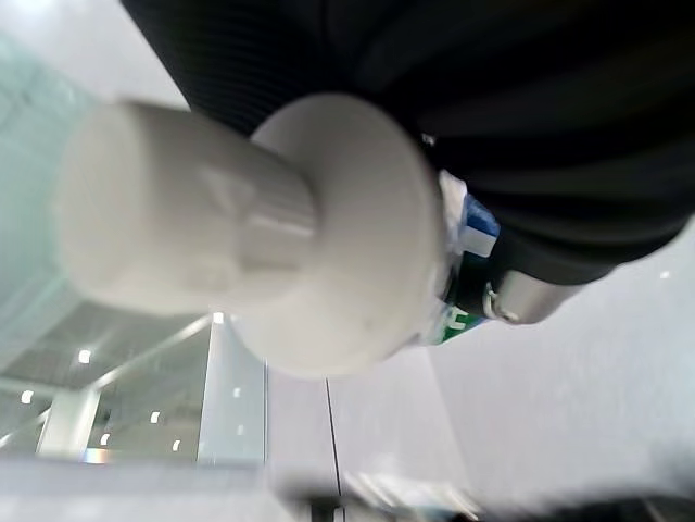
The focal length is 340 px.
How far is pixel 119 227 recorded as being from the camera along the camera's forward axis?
4.1cm

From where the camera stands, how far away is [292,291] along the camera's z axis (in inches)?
2.40

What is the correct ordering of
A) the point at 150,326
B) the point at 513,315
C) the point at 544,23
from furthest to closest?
1. the point at 150,326
2. the point at 513,315
3. the point at 544,23

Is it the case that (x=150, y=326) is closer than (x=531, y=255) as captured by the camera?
No

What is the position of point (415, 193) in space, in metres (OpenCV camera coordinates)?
(0.010, -0.015, 0.056)

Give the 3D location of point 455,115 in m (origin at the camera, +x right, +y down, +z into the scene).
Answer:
(0.016, -0.027, 0.053)

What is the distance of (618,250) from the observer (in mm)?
66

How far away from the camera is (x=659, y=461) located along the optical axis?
0.415m

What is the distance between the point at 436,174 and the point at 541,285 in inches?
2.12

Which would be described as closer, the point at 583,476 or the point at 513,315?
the point at 513,315

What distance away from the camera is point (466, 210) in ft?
0.430

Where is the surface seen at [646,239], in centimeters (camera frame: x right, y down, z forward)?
(5.5, -0.8, 6.3)

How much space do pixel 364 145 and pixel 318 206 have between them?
14 mm

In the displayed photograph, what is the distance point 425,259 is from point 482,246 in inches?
3.59

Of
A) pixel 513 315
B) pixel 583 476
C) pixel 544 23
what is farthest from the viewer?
pixel 583 476

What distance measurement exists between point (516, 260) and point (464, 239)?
0.044 meters

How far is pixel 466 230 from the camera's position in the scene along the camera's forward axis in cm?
13.3

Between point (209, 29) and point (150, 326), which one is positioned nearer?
point (209, 29)

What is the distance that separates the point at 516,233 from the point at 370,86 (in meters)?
0.040

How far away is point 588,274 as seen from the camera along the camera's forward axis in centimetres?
8.1

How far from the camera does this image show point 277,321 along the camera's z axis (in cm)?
6.5

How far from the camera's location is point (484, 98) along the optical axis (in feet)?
0.161

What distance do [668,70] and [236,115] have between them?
75 mm
